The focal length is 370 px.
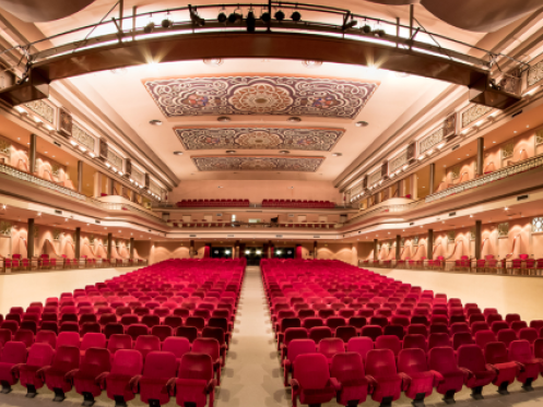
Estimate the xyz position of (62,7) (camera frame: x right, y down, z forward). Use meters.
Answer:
(-3.25, -3.06, 5.70)

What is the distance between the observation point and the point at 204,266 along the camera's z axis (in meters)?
22.9

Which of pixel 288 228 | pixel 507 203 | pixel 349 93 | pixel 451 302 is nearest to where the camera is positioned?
pixel 451 302

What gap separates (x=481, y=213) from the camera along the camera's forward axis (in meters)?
15.0

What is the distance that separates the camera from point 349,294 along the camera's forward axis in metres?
11.9

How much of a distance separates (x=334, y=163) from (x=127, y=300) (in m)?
22.0

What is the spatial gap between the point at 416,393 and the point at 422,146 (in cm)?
1713

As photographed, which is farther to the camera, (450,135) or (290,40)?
(450,135)

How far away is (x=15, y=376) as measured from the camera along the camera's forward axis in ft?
16.4

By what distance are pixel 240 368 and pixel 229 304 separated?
267 cm

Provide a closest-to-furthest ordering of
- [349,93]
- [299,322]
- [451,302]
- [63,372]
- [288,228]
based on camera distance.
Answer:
[63,372]
[299,322]
[451,302]
[349,93]
[288,228]

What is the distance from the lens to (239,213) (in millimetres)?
36105

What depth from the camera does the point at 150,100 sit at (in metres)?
17.1

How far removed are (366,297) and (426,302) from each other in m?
1.84

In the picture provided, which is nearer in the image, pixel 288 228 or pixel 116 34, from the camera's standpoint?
pixel 116 34

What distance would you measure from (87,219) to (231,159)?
12866mm

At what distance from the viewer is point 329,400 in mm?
4551

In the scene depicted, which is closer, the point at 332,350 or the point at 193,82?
the point at 332,350

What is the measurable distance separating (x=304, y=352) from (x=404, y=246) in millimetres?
24157

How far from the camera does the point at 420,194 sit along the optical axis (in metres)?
26.8

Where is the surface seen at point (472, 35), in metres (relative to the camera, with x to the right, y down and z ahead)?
(6.24, -5.24, 11.98)

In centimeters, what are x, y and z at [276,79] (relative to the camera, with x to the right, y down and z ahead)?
(20, -509, 1536)

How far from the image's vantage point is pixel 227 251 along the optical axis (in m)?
35.9
